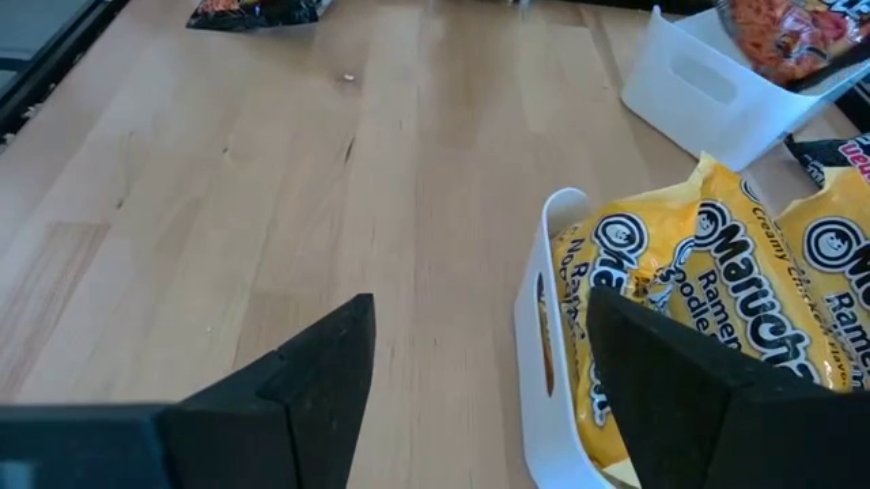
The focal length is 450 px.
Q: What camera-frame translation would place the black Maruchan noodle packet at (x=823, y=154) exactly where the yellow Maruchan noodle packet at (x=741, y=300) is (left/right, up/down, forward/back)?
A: left 7.8 inches, then down 3.8 inches, then back 7.3 inches
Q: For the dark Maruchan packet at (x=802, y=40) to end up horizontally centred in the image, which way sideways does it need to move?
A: left
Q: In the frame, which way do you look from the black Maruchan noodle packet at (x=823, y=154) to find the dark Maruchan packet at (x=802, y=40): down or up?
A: up
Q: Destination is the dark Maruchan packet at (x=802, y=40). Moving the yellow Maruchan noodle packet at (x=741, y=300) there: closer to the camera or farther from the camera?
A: farther
